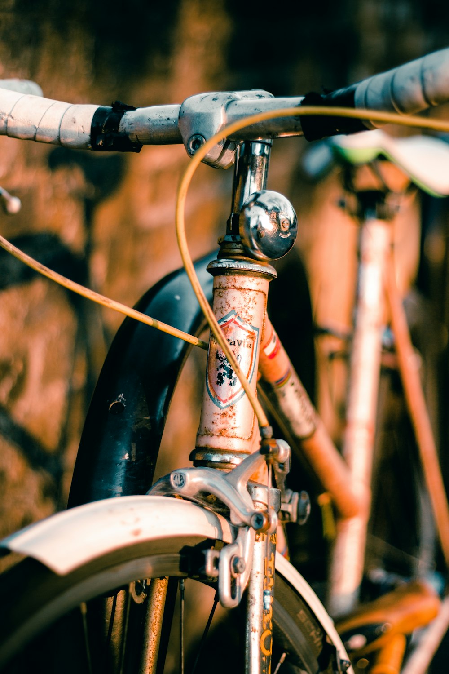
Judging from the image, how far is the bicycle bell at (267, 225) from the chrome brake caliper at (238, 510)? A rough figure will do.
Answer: About 6 inches apart.
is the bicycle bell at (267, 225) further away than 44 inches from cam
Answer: no
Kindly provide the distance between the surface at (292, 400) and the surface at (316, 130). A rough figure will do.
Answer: Roughly 9 inches in a straight line.
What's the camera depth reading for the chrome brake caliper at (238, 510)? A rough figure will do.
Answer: It's about 19 inches away.
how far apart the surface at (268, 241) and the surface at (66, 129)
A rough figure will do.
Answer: Around 6 inches, point to point.
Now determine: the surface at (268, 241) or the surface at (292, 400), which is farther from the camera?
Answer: I'd go with the surface at (292, 400).
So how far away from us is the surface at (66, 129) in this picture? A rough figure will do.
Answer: The depth is 21 inches.
